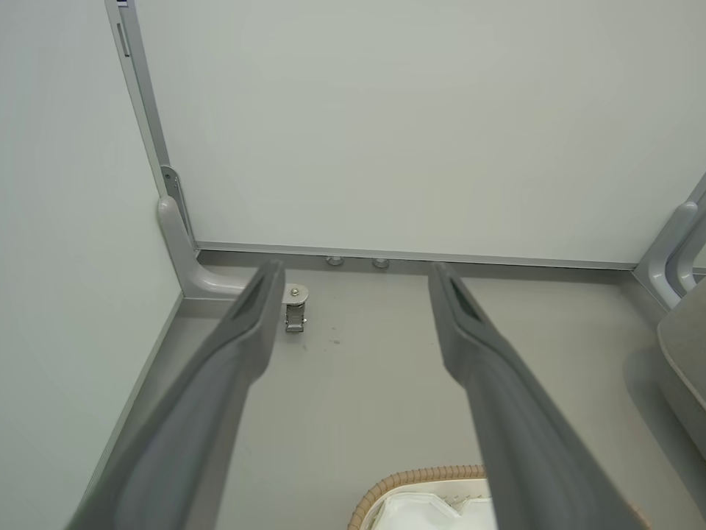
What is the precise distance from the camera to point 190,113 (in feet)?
1.76

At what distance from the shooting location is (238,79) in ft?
1.66

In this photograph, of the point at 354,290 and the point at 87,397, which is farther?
the point at 354,290

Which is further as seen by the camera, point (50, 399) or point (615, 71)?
point (615, 71)

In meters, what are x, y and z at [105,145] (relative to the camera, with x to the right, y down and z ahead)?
(-0.264, -0.128, 0.368)

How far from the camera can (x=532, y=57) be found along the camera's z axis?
50.1cm

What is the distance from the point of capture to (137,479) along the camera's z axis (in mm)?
54

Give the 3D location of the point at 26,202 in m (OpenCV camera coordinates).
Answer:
(-0.262, -0.050, 0.272)

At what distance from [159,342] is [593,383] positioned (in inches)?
28.56

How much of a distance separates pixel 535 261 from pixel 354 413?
495 mm

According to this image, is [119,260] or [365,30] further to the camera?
[365,30]

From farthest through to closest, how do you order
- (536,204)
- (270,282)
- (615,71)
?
(536,204), (615,71), (270,282)

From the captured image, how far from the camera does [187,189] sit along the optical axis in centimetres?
62.3

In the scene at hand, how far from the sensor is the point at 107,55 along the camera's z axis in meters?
0.35

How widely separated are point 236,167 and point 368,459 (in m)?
0.50

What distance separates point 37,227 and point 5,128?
3.18 inches

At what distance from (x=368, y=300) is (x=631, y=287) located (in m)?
0.62

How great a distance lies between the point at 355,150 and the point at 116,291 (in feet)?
1.31

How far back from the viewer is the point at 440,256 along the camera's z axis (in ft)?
2.44

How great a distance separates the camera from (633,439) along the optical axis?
559 millimetres

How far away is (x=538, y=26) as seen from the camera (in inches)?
18.67

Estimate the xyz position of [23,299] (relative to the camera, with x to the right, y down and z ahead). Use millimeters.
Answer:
(-267, 29, 278)

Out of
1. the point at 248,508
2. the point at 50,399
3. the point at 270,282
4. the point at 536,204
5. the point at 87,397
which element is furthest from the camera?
the point at 536,204
